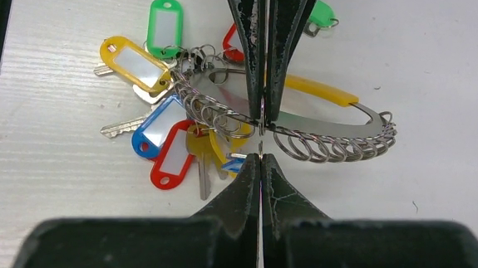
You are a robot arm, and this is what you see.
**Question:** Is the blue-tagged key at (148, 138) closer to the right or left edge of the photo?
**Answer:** Left.

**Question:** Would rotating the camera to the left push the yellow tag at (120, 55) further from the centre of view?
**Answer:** No.

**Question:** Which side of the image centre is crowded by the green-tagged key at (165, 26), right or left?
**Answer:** Left.

